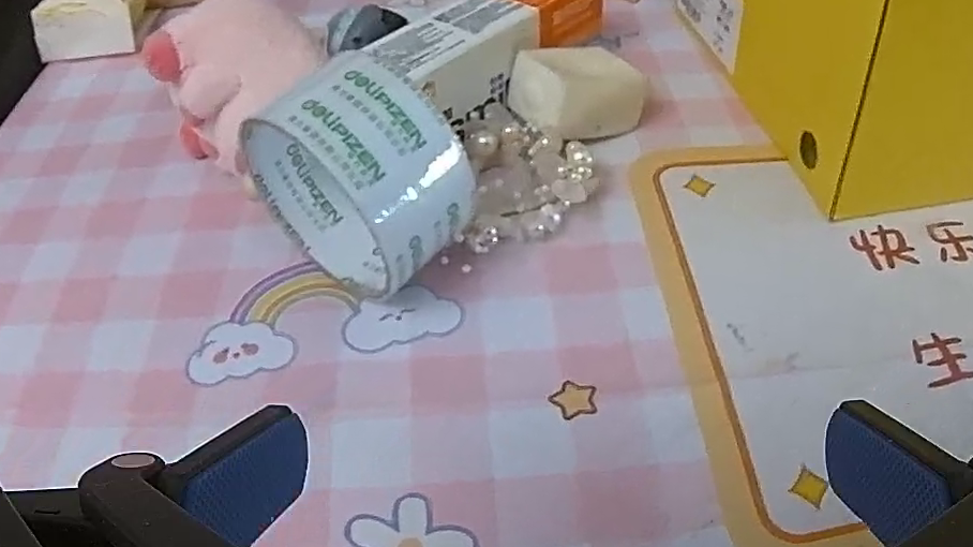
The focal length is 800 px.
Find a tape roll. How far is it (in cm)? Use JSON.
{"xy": [355, 161], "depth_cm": 24.4}
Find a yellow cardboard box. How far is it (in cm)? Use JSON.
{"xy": [927, 26], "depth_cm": 27.9}
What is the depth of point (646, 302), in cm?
30.1
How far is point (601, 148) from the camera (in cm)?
37.4
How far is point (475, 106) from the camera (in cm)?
36.2
